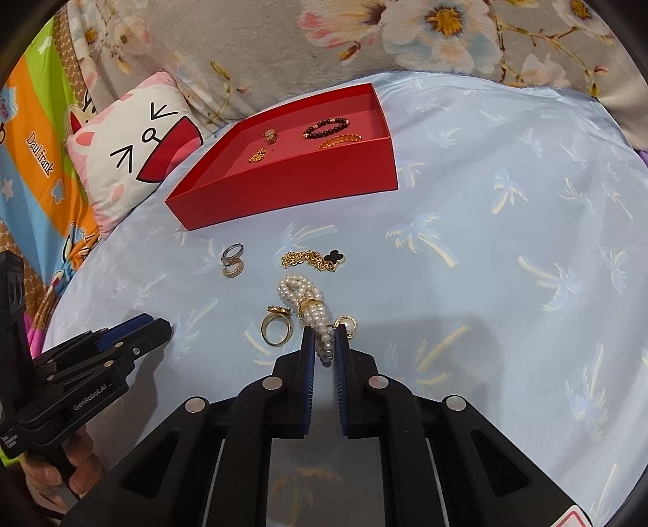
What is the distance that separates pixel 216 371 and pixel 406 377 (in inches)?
4.41

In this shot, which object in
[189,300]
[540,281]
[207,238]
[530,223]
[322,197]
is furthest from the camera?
[207,238]

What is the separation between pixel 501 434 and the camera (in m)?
0.048

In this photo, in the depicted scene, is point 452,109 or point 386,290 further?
point 452,109

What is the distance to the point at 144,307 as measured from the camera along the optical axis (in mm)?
203

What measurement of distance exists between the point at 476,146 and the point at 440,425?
25.8cm

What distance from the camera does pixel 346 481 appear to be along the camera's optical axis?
0.083 metres

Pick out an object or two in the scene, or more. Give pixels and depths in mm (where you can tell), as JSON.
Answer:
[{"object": "red tray", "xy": [292, 187], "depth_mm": 208}, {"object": "pearl bracelet", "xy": [312, 308]}]

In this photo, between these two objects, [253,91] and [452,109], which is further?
[253,91]

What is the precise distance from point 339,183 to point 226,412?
18.4 cm

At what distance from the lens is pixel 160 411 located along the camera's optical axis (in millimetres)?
127

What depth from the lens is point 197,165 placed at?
27.9 centimetres

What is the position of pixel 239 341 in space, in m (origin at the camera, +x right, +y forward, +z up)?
(-0.055, 0.148, -0.044)

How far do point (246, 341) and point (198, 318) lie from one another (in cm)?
5.3

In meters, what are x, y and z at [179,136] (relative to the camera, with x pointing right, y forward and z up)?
(-0.337, 0.443, 0.313)

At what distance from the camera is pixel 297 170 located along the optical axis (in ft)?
0.634

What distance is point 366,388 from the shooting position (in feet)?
0.251

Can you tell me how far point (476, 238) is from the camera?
0.145m
